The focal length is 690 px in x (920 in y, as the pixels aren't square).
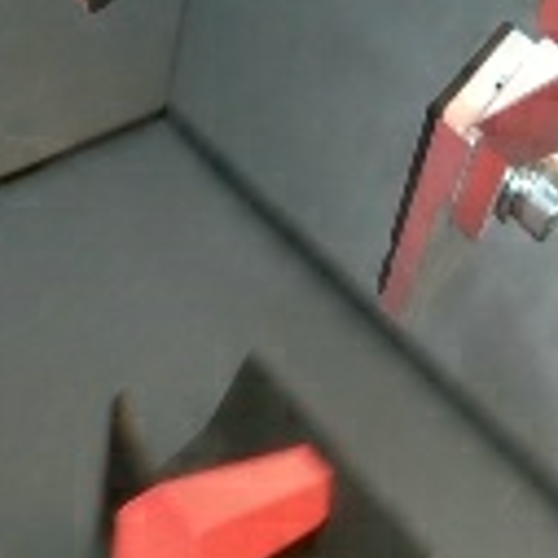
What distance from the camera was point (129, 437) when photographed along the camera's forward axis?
0.29 meters

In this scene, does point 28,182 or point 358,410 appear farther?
point 28,182

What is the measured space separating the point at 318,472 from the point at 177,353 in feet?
0.37

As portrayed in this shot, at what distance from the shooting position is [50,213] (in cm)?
46.1

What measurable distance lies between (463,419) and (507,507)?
4.9 centimetres

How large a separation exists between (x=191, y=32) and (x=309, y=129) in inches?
5.09

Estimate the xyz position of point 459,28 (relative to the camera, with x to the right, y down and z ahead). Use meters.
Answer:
(0.128, -0.135, 0.503)

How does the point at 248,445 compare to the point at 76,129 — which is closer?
the point at 248,445

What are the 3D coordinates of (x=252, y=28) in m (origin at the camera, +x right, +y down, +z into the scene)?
(-0.022, -0.152, 0.551)

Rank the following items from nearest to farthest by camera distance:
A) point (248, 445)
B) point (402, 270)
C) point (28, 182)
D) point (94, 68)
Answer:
point (402, 270), point (248, 445), point (28, 182), point (94, 68)

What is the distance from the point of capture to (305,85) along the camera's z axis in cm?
52.8

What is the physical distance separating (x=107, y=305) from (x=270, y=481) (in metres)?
0.18

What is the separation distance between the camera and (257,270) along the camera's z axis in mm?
485

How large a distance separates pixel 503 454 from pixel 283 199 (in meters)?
0.20

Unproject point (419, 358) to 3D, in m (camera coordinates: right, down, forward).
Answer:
(0.091, 0.039, 0.468)

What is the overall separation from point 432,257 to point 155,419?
0.938 feet

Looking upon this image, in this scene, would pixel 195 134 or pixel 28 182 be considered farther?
pixel 195 134

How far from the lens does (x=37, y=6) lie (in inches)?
18.85

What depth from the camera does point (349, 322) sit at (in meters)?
0.48

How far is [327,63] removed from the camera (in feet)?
1.73

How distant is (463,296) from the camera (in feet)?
1.52

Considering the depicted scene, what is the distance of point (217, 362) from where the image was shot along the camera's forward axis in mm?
422

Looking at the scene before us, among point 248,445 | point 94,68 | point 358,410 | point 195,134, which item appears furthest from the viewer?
point 195,134
